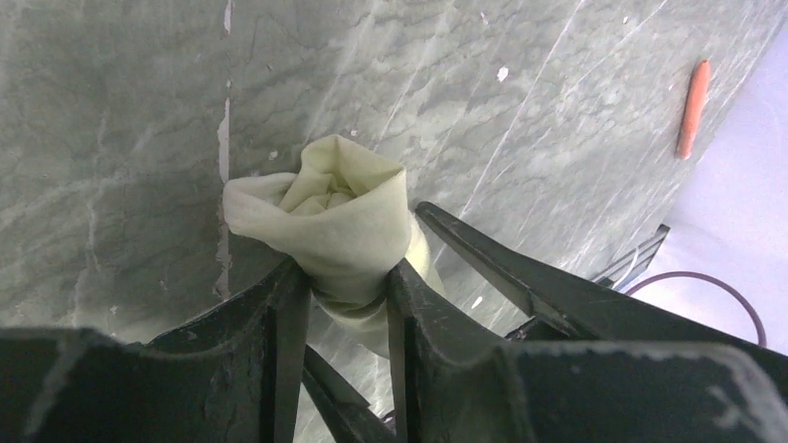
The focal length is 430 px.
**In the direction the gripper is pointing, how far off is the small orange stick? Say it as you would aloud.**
Twenty-one centimetres.

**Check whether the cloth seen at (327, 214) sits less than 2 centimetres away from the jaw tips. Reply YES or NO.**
NO.

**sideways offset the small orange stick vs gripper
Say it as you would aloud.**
Right by twenty-seven centimetres.

